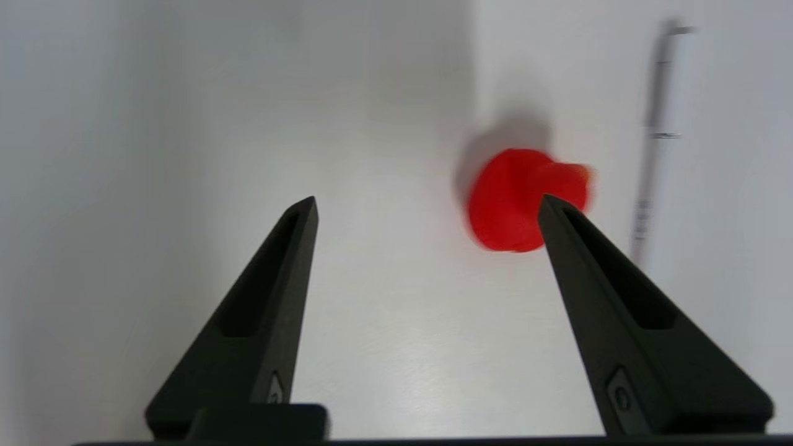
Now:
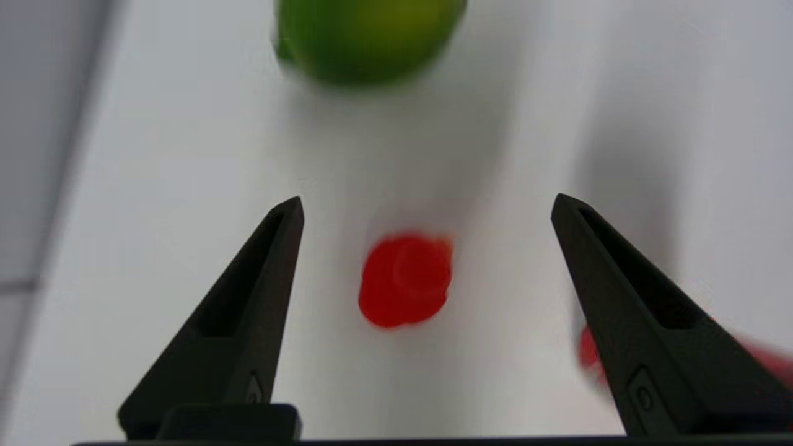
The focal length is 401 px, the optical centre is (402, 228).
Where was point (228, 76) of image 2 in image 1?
out of view
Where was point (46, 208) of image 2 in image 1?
out of view
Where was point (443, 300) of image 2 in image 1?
out of view
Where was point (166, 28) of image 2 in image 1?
out of view
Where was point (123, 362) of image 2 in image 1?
out of view
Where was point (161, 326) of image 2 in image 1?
out of view
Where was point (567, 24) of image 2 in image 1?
out of view
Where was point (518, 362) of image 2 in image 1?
out of view
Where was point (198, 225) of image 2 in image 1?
out of view
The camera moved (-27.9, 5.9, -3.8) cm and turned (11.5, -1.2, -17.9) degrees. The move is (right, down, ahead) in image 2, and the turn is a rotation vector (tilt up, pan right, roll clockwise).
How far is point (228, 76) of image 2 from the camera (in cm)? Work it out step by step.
Match in image 1: out of view, so can't triangulate
Estimated depth ≈ 21.2 cm
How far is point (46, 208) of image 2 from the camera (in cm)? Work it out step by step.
Match in image 1: out of view, so can't triangulate
Estimated depth ≈ 20.4 cm
